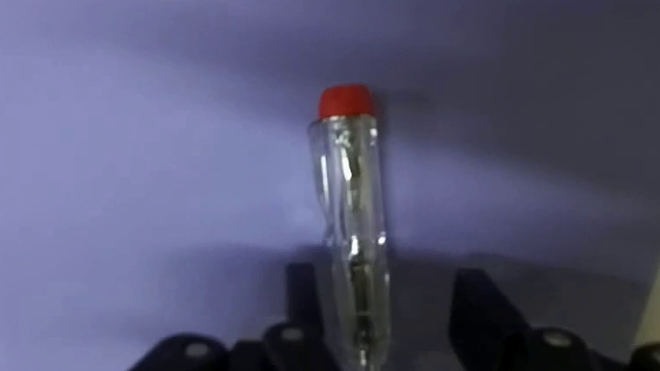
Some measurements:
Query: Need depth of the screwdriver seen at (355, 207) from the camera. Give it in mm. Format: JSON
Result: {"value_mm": 179}
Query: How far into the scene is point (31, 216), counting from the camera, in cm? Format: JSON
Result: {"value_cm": 17.7}
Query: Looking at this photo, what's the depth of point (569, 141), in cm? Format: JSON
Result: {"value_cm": 19.7}
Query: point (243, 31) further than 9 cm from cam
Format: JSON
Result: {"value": true}
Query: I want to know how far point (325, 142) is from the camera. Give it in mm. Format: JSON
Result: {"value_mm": 181}
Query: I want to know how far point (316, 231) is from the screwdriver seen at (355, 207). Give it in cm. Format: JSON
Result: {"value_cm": 1.5}
